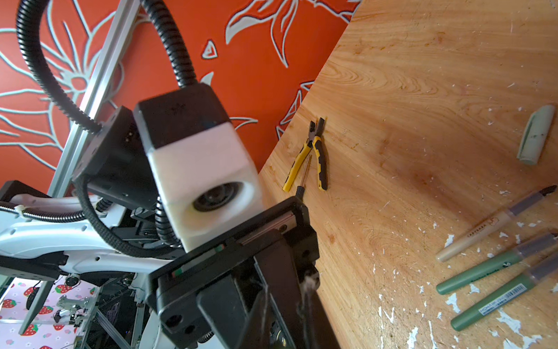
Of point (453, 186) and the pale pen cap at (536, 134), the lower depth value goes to the pale pen cap at (536, 134).
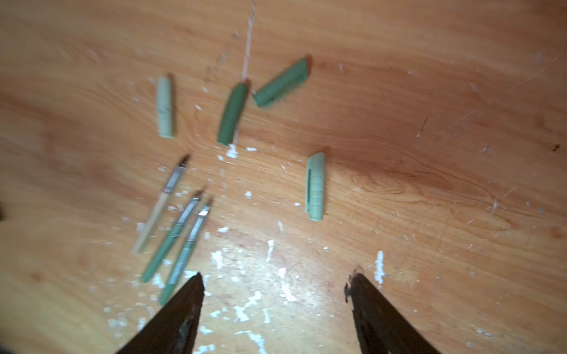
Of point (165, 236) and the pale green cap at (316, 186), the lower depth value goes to the pale green cap at (316, 186).
